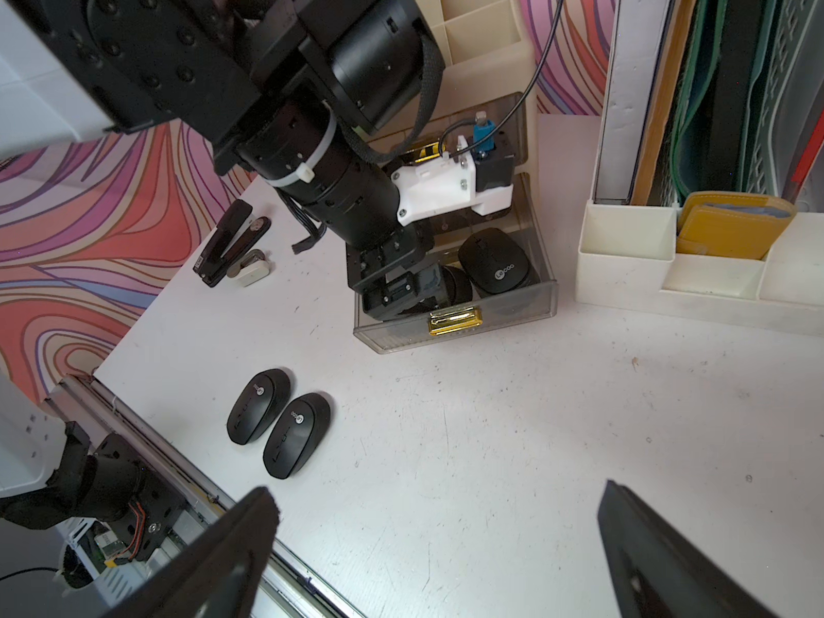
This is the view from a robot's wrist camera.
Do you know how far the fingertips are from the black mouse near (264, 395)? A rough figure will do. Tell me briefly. I estimate 436 millimeters.
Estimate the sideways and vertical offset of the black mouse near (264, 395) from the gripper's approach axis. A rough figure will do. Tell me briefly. The gripper should go 237 millimeters left and 213 millimeters down.
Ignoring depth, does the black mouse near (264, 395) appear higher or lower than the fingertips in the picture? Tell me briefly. In the picture, the black mouse near (264, 395) appears higher than the fingertips.
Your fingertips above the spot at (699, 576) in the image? Yes.
